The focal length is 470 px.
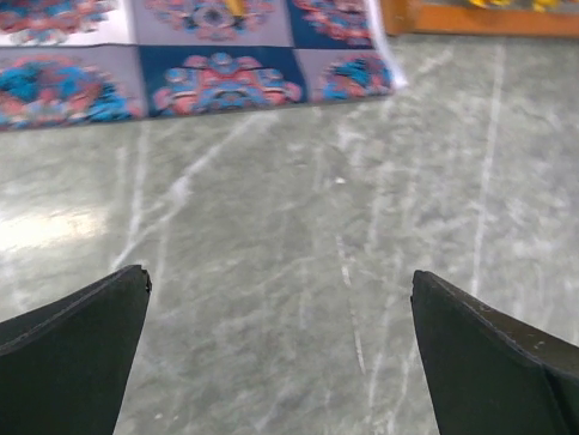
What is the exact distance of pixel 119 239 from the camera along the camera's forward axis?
0.304 meters

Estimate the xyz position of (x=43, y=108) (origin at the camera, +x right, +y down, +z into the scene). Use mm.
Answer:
(-152, -67, 290)

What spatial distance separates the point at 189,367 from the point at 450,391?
0.233 m

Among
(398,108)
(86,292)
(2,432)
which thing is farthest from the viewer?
(398,108)

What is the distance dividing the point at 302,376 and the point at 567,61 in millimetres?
409

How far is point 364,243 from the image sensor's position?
365mm

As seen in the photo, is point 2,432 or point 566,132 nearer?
point 2,432

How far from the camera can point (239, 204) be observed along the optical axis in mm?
334

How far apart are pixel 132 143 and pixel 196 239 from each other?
0.252 feet

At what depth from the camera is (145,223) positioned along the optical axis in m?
0.311

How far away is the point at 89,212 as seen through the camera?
0.984 ft

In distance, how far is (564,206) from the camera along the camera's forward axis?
17.48 inches

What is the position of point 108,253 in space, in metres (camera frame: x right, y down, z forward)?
(-0.116, 0.023, 0.301)

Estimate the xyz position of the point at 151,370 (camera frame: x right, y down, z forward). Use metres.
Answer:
(-0.089, 0.099, 0.301)

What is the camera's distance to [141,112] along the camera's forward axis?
30.9cm

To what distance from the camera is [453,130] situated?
408 mm

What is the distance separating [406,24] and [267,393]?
302 mm

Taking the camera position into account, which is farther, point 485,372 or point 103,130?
point 103,130

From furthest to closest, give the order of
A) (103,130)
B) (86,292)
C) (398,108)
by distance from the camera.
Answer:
(398,108)
(103,130)
(86,292)

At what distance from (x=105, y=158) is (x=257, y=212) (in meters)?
0.108

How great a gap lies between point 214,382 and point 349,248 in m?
0.138

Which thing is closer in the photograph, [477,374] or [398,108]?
[477,374]

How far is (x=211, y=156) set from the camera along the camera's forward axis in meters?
0.331
